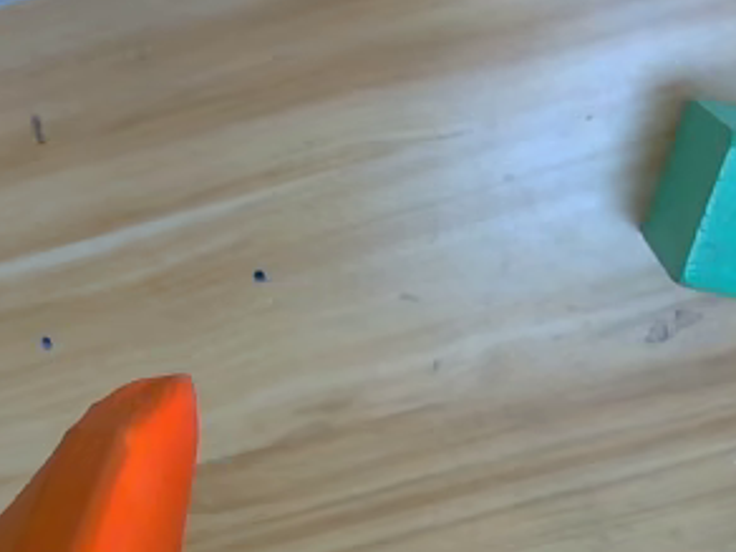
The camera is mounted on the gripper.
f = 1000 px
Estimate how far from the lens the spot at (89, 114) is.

10.7 in

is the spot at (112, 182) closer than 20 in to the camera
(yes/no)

yes

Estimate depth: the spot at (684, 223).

9.8 in

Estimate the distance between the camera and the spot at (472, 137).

10.7 in

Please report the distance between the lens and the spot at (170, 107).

10.7 in

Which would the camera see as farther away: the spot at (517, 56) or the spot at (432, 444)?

the spot at (432, 444)

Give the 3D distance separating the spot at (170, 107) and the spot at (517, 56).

3.7 in

